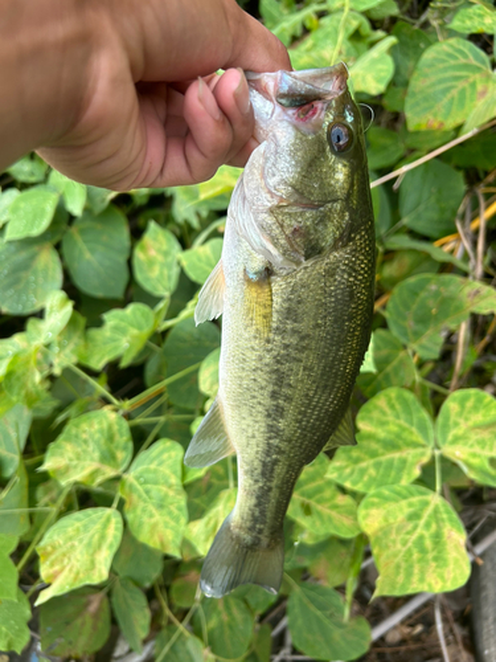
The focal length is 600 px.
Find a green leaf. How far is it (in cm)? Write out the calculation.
Location: (156, 497)
Edge pixels: (155, 442), (159, 548)
Size in the image = √((159 − 155)² + (548 − 442)²) = 106 px
Real size ≈ 6.6 cm
Distance = focal length × real size ÷ size in the image = 600 × 6.6 ÷ 106 = 37.4 cm
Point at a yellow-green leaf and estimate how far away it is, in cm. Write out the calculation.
Location: (414, 540)
Edge pixels: (378, 490), (449, 589)
Size in the image = √((449 − 378)² + (589 − 490)²) = 122 px
Real size ≈ 6.9 cm
Distance = focal length × real size ÷ size in the image = 600 × 6.9 ÷ 122 = 33.9 cm
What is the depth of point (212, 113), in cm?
28.2
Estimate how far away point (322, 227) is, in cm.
29.6
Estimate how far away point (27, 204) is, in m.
0.47
